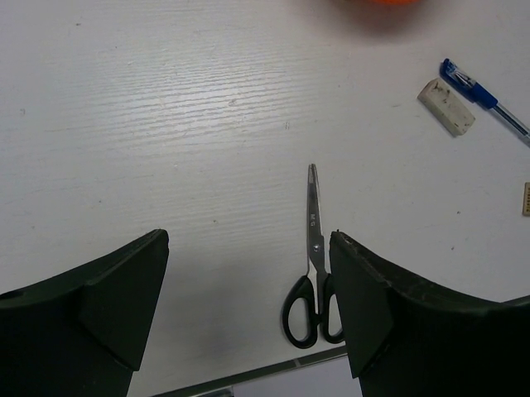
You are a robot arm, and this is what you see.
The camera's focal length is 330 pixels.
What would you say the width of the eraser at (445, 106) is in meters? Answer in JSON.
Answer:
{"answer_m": 0.025}
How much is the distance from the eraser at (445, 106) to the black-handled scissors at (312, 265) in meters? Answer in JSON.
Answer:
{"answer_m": 0.184}
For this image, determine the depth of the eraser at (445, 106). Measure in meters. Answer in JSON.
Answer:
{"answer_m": 0.286}
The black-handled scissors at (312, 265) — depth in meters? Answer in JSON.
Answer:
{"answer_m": 0.282}
